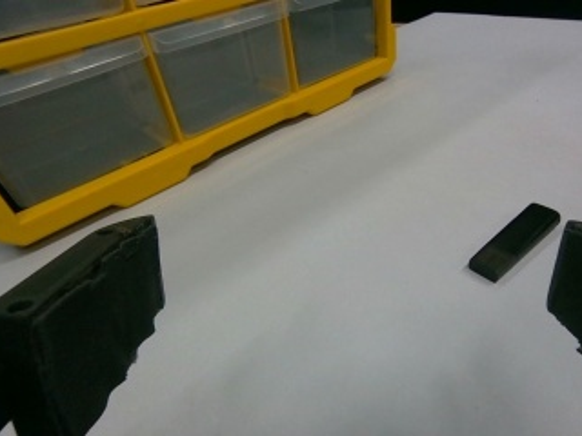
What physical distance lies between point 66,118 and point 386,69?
308mm

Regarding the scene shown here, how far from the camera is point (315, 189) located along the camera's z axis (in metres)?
0.28

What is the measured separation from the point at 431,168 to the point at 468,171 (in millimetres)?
25

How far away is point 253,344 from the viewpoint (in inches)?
7.28

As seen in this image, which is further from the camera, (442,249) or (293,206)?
(293,206)

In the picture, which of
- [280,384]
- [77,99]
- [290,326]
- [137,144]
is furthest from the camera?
[137,144]

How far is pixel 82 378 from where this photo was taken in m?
0.07

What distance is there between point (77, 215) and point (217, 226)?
9.9 centimetres

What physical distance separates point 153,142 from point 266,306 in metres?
0.17

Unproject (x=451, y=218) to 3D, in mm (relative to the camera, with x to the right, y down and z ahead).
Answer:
(97, 1, 231)

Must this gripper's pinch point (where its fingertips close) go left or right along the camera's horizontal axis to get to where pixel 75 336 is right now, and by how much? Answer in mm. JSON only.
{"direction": "left", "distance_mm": 51}

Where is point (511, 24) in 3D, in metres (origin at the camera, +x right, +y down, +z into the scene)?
(0.310, -0.272, 0.531)

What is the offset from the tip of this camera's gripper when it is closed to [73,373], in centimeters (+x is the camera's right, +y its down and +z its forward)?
(-5.1, 1.7, -4.9)

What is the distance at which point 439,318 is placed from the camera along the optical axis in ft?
0.59

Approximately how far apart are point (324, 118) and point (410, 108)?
0.08m

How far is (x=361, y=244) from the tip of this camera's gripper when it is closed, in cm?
11.7

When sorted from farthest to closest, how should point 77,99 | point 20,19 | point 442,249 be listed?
1. point 77,99
2. point 20,19
3. point 442,249

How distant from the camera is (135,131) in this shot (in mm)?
295

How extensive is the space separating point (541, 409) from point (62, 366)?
0.16 meters

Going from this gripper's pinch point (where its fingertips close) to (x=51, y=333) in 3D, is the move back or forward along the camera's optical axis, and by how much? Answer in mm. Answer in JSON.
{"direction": "back", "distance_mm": 53}

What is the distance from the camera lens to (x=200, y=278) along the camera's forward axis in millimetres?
226

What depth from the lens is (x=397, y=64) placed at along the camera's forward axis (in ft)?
1.52

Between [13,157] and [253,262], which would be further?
[13,157]

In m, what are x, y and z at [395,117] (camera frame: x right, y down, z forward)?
(0.095, -0.092, 0.354)

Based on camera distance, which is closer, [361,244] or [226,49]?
[361,244]

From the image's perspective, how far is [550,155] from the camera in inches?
10.57

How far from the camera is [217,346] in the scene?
7.39 inches
